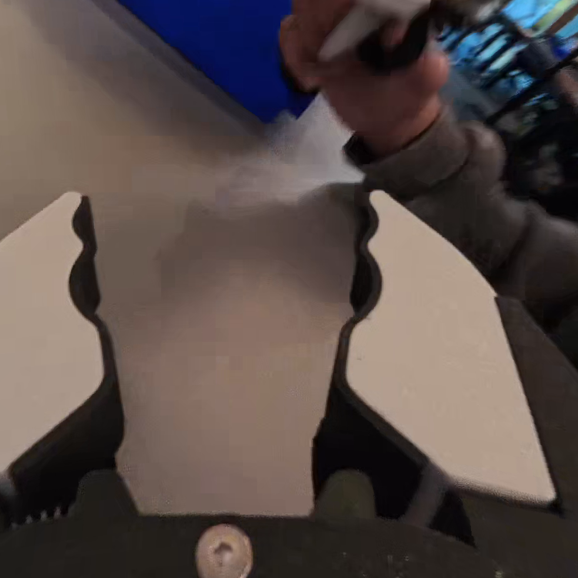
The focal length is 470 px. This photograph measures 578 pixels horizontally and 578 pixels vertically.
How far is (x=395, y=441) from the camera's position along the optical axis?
7.0cm

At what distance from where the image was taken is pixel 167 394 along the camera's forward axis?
22.5 cm

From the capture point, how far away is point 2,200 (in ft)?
0.702

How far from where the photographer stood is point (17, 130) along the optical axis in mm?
240

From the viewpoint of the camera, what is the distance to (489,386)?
79 millimetres

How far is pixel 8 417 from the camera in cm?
6.5

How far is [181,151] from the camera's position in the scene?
32.6cm

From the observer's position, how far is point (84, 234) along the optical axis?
0.106 metres

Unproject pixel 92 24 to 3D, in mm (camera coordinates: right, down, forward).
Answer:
(-158, -213, 337)

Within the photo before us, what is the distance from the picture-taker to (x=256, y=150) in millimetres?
392

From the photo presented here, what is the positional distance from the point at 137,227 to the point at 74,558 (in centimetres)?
23.1

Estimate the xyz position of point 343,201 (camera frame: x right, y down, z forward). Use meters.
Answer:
(0.047, -0.085, 0.441)

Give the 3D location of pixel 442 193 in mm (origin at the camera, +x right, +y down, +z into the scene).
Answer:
(116, -79, 380)
